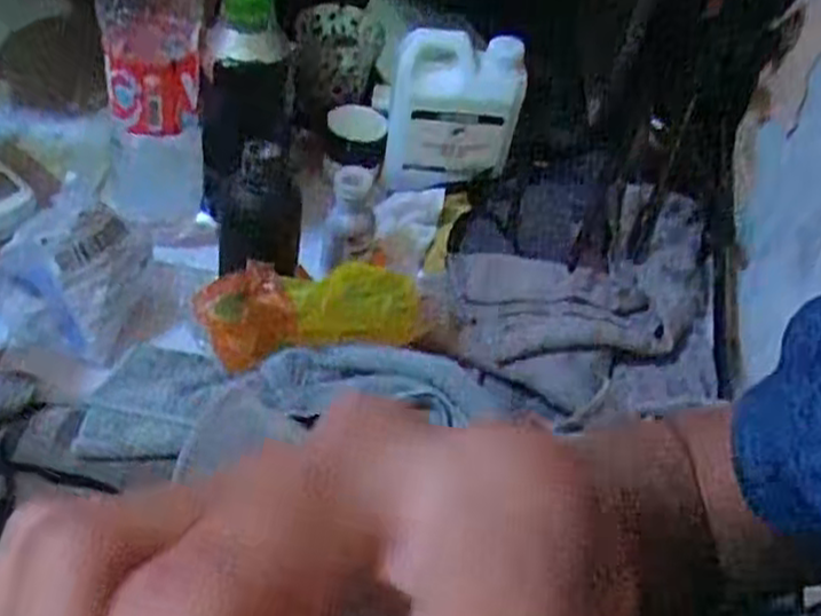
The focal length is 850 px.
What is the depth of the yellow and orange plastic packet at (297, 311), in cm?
65.1
